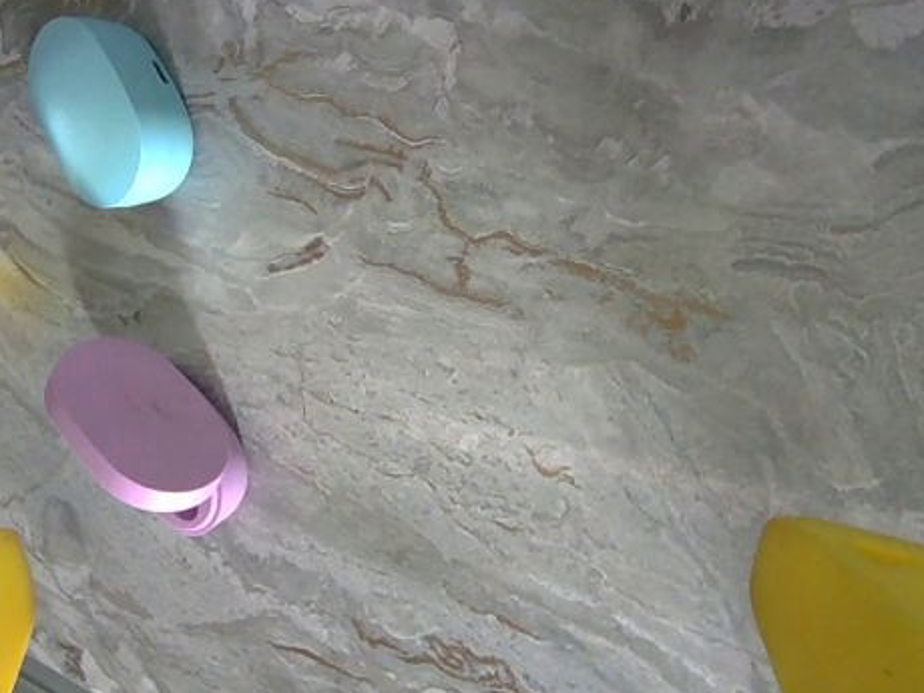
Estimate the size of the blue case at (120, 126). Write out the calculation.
Physical size ≈ 5.8 cm
Opposite edges: (65, 16), (157, 199)
Apparent size = √((157 − 65)² + (199 − 16)²) = 205 px
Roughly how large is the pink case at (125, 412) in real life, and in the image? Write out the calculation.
Physical size ≈ 7.0 cm
Opposite edges: (65, 352), (228, 515)
Apparent size = √((228 − 65)² + (515 − 352)²) = 231 px
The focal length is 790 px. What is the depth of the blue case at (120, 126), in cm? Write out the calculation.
Distance = focal length × physical size / apparent size = 790 × 5.8 / 205 = 22.4 cm
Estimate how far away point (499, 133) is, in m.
0.183
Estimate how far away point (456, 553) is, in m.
0.211
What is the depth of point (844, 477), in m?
0.155
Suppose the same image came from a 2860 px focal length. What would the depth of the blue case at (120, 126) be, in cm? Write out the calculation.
Distance = focal length × physical size / apparent size = 2860 × 5.8 / 205 = 80.9 cm
